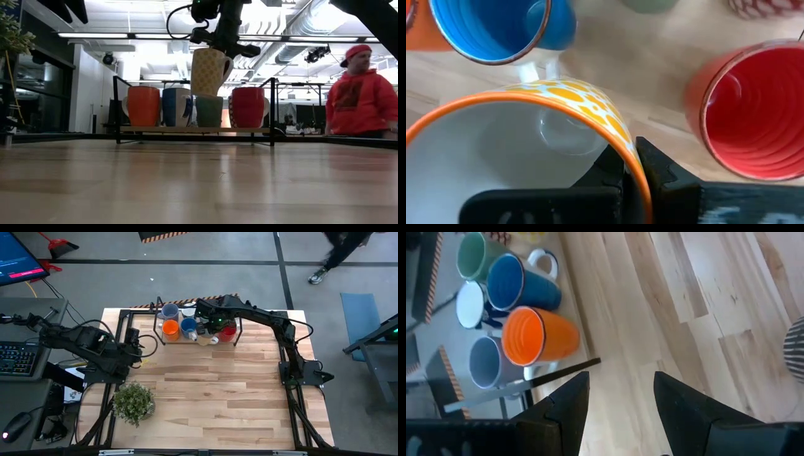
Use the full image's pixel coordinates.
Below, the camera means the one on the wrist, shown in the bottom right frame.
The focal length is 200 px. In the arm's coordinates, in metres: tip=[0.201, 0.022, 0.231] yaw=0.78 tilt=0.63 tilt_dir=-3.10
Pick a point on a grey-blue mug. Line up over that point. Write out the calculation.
Grey-blue mug: at (486, 362)
Going straight down, the gripper lands at: (686, 365)
Gap right in the image ≈ -0.315 m
Gap up in the image ≈ 0.007 m
Image right, in the arm's axes = (cos(yaw), sin(yaw)) = (cos(0.78), sin(0.78)) = (0.711, 0.703)
Image up, in the arm's axes = (-sin(yaw), cos(yaw)) = (-0.703, 0.711)
Move = gap right · image right + gap up · image up = -0.315 · (0.711, 0.703) + 0.007 · (-0.703, 0.711) = (-0.229, -0.216) m
Target = tip + move = (0.201, 0.022) + (-0.229, -0.216) = (-0.028, -0.194) m
Length of the move = √((-0.229)² + (-0.216)²) = 0.315 m
Already lined up (within 0.02 m)? 0.315 ≥ 0.02, so no
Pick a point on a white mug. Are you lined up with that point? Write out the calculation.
White mug: at (470, 306)
Going straight down, the gripper lands at: (686, 365)
Gap right in the image ≈ -0.312 m
Gap up in the image ≈ 0.101 m
Image right, in the arm's axes = (cos(yaw), sin(yaw)) = (cos(0.78), sin(0.78)) = (0.711, 0.703)
Image up, in the arm's axes = (-sin(yaw), cos(yaw)) = (-0.703, 0.711)
Move = gap right · image right + gap up · image up = -0.312 · (0.711, 0.703) + 0.101 · (-0.703, 0.711) = (-0.293, -0.148) m
Target = tip + move = (0.201, 0.022) + (-0.293, -0.148) = (-0.092, -0.126) m
Length of the move = √((-0.293)² + (-0.148)²) = 0.328 m
Lined up (within 0.02 m)? 0.328 ≥ 0.02, so no
